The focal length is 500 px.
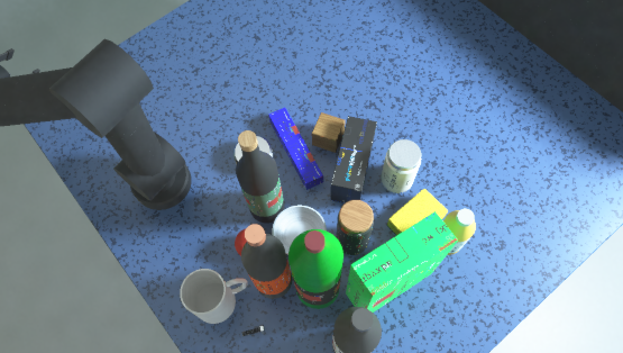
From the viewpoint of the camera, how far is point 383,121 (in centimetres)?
116.9

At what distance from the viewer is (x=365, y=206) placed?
3.029ft

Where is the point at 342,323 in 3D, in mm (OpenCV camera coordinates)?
(49, 227, 772)

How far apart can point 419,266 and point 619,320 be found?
56.93 inches

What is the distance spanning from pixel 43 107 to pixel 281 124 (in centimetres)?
51.0

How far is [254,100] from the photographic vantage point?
1.203 m

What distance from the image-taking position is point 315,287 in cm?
81.4

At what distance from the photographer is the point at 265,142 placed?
111.5 centimetres

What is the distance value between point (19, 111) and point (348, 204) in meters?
0.557

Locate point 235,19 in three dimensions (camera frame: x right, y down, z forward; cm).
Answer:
(-19.6, -40.2, 130.7)

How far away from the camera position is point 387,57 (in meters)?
1.244

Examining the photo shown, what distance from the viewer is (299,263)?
0.773 metres

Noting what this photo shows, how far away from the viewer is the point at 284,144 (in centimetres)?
111.3

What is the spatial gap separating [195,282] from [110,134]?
0.329 m

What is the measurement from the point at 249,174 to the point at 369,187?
322 mm

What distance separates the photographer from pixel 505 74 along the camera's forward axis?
121.4 centimetres

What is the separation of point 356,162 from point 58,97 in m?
0.558

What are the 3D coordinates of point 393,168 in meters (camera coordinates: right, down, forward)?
(0.162, -0.016, 1.001)
